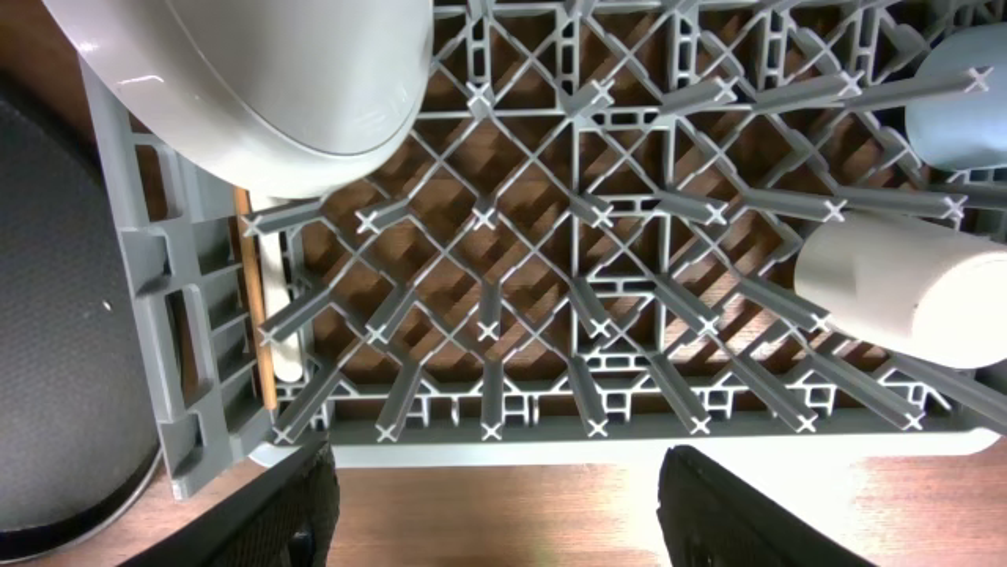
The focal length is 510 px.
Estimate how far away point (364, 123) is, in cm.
21.4
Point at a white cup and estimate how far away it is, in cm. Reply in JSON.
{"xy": [913, 292], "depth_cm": 22.9}
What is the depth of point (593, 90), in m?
0.252
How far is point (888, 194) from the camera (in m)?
0.262
